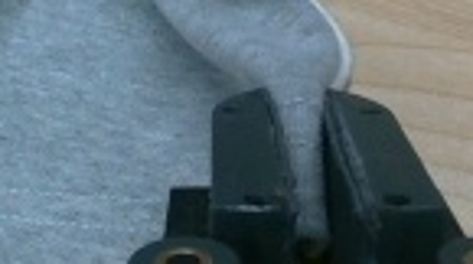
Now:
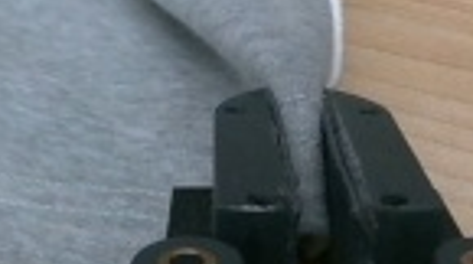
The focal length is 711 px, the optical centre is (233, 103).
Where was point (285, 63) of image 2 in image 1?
moved
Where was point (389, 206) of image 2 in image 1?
on the gripper
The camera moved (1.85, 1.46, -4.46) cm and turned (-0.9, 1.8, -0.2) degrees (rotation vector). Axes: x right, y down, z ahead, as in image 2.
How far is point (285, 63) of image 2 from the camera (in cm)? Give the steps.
Match in image 1: it moved, so can't triangulate
Depth by eye ≈ 12.5 cm
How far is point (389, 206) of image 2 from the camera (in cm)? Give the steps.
Match in image 1: it moves with the camera, so can't triangulate
Depth by eye ≈ 7.6 cm
